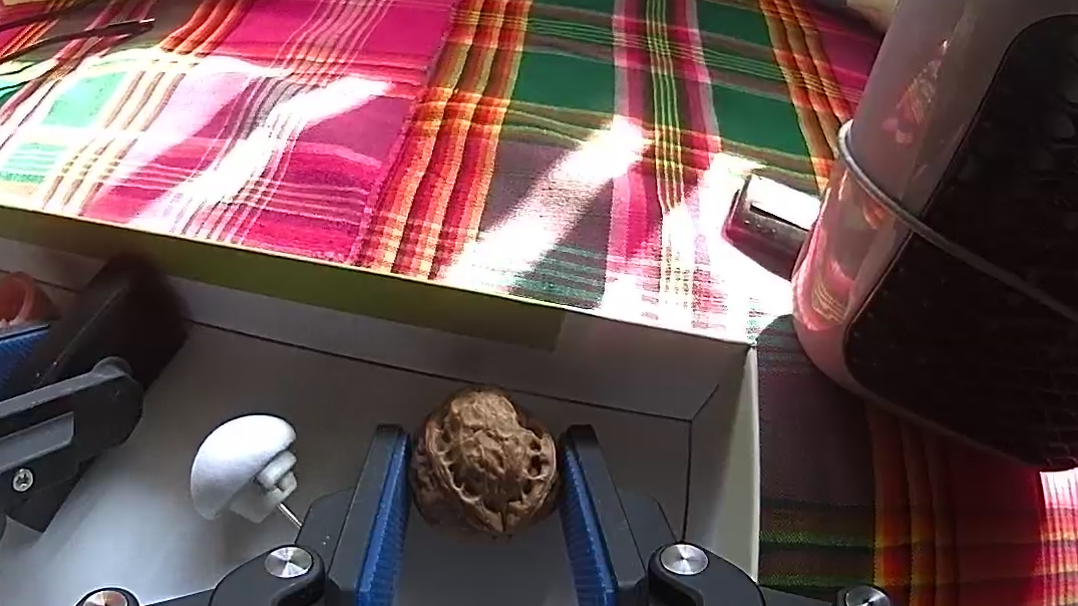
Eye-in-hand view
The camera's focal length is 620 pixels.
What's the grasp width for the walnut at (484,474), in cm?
~2.6 cm
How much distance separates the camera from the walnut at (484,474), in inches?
~4.1 in
